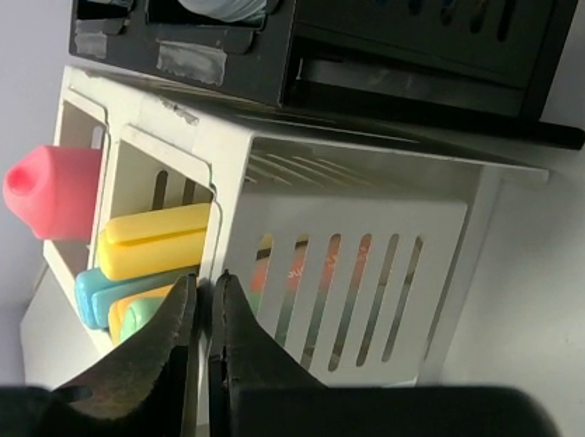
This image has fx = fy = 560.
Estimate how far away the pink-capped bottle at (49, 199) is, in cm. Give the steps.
True size ≈ 3.9 cm
Edge pixels: (46, 239), (55, 147)
Size in the image = √((55 − 46)² + (239 − 147)²) = 92 px
Depth = focal length × true size ÷ size in the image = 560 × 3.9 ÷ 92 = 23.7 cm
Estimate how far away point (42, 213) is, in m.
0.23
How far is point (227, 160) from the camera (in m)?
0.14
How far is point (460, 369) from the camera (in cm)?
22.7
